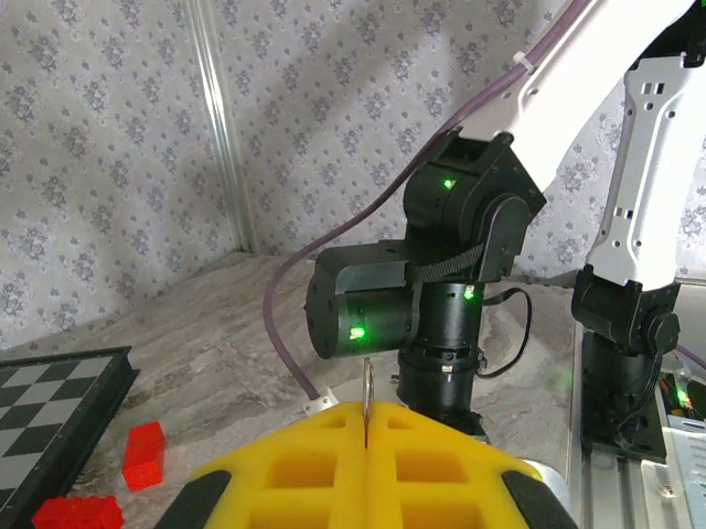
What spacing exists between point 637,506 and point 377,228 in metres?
0.64

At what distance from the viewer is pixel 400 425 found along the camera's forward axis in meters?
0.08

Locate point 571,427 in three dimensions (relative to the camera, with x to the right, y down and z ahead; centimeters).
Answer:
(22.0, 16.6, 44.1)

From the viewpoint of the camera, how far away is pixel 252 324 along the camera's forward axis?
689 mm

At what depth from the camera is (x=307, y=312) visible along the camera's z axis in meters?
0.30

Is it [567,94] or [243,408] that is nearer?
[567,94]

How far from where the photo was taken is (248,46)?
0.86m

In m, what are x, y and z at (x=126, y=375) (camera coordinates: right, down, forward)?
(-0.308, 0.146, 0.569)

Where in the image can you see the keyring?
[366, 386]

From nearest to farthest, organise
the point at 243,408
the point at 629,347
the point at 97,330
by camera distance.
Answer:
the point at 629,347, the point at 243,408, the point at 97,330

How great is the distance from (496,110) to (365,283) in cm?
14.5

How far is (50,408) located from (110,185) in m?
0.41

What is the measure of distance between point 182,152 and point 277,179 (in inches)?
7.92

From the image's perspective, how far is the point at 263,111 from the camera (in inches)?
35.66

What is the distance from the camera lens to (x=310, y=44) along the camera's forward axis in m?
0.81

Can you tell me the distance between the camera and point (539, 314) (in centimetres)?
63.7

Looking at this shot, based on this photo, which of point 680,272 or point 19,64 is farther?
point 680,272

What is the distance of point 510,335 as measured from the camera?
59.7cm
